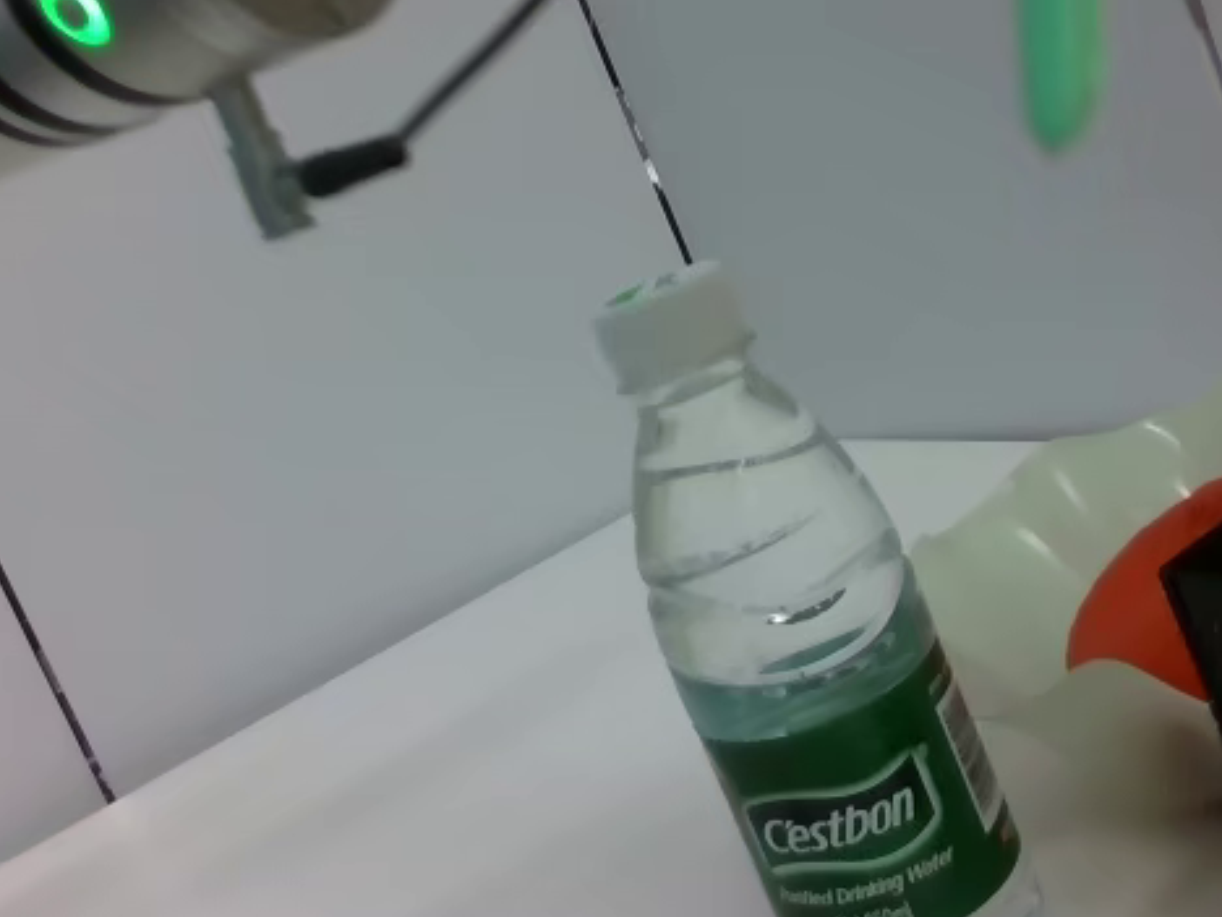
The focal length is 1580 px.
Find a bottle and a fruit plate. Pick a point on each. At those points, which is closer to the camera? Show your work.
Bottle: at (802, 714), depth ≈ 33.3 cm
Fruit plate: at (1077, 510), depth ≈ 50.8 cm
Depths: 33.3 < 50.8
Answer: bottle
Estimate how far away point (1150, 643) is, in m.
0.379
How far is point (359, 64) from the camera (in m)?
0.856
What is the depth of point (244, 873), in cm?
61.1
